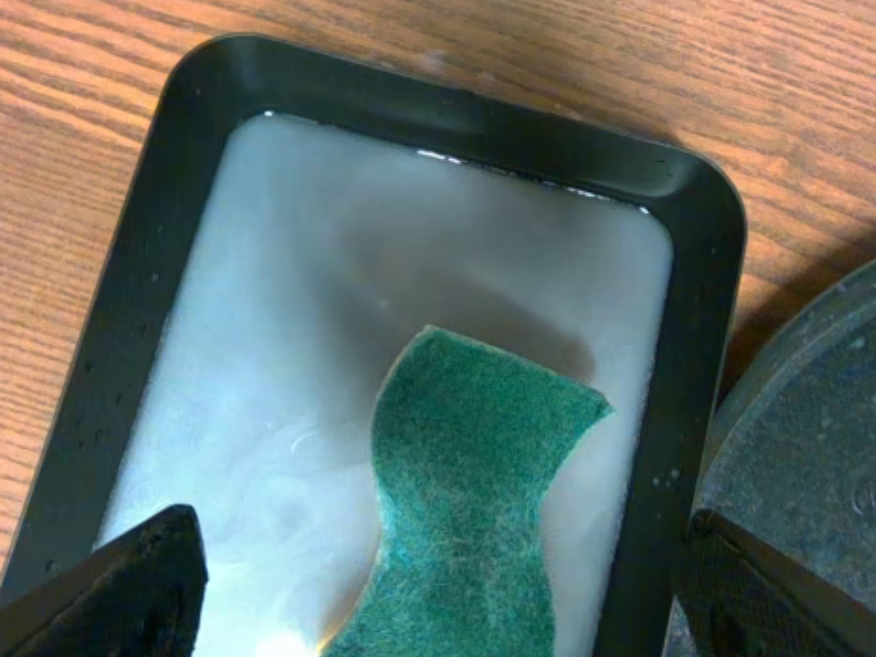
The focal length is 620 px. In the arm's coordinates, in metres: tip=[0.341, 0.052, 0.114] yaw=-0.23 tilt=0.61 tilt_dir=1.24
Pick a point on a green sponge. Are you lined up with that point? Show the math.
Green sponge: pixel (482, 423)
Going straight down, the gripper lands at: (416, 480)
Error right in the image ≈ 0.019 m
Error up in the image ≈ 0.018 m
Image right, in the arm's axes = (cos(yaw), sin(yaw)) = (cos(-0.23), sin(-0.23)) = (0.974, -0.228)
Image up, in the arm's axes = (-sin(yaw), cos(yaw)) = (0.228, 0.974)
Move = error right × image right + error up × image up = 0.019 × (0.974, -0.228) + 0.018 × (0.228, 0.974) = (0.023, 0.013) m
New position = tip + move = (0.341, 0.052) + (0.023, 0.013) = (0.364, 0.065) m
Length of the move = √(0.023² + 0.013²) = 0.026 m
Lined up (within 0.02 m)? 0.026 ≥ 0.02, so no
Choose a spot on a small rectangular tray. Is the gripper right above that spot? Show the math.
Small rectangular tray: pixel (246, 76)
Going straight down, the gripper lands at: (416, 480)
Error right in the image ≈ -0.059 m
Error up in the image ≈ 0.132 m
Image right, in the arm's axes = (cos(yaw), sin(yaw)) = (cos(-0.23), sin(-0.23)) = (0.974, -0.228)
Image up, in the arm's axes = (-sin(yaw), cos(yaw)) = (0.228, 0.974)
Move = error right × image right + error up × image up = -0.059 × (0.974, -0.228) + 0.132 × (0.228, 0.974) = (-0.027, 0.142) m
New position = tip + move = (0.341, 0.052) + (-0.027, 0.142) = (0.314, 0.194) m
Length of the move = √((-0.027)² + 0.142²) = 0.145 m
Lined up (within 0.02 m)? 0.145 ≥ 0.02, so no
